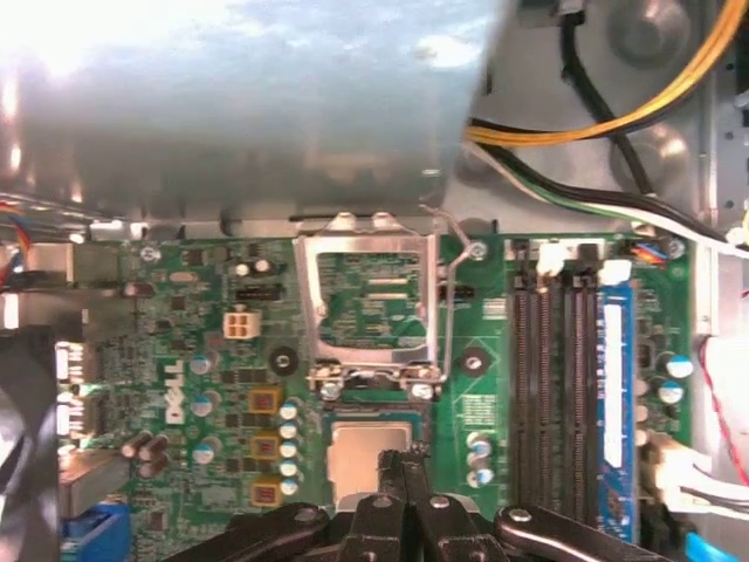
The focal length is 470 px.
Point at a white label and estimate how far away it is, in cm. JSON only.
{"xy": [612, 310], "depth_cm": 15.4}
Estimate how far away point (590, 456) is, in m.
0.169
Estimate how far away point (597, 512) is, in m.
0.168
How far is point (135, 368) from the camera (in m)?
0.192
